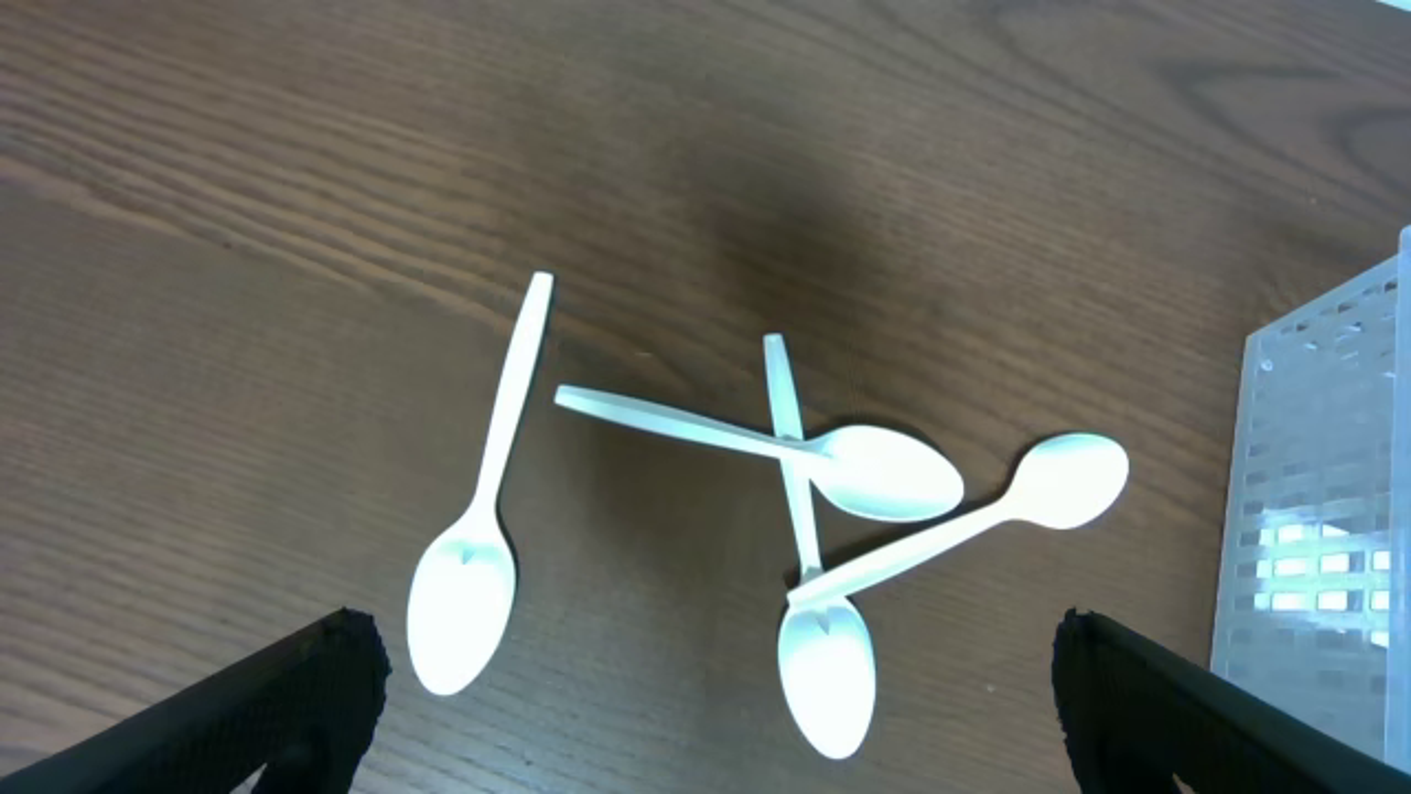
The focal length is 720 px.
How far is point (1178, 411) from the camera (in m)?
0.327
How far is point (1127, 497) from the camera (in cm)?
31.2
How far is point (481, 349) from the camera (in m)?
0.298
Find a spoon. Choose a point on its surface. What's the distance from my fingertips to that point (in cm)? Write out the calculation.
Where the fingertips would meet: at (703, 652), depth ≈ 9.5 cm
Spoon: at (464, 581), depth ≈ 26.5 cm
Forward = object depth - fingertip depth = 26.5 - 9.5 = 17.0 cm
Right of the fingertips ≈ -9.1 cm
Down from the fingertips ≈ 3.4 cm
Total distance = √(forward² + right² + down²) = √(17.0² + (-9.1)² + 3.4²) = 19.6 cm
